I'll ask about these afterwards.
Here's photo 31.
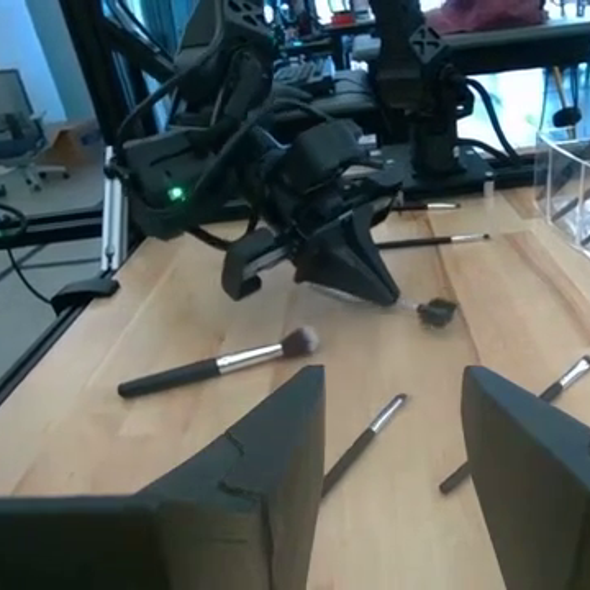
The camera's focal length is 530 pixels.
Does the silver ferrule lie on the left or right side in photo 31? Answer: Right.
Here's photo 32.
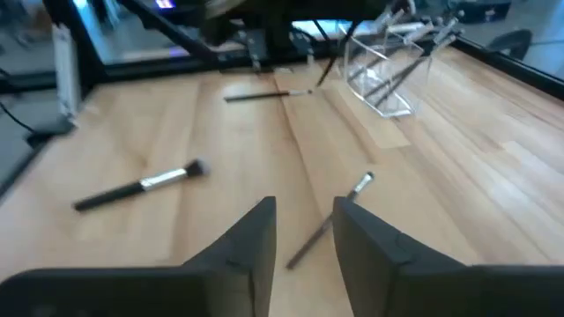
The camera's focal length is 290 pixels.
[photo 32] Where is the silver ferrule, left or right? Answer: Left.
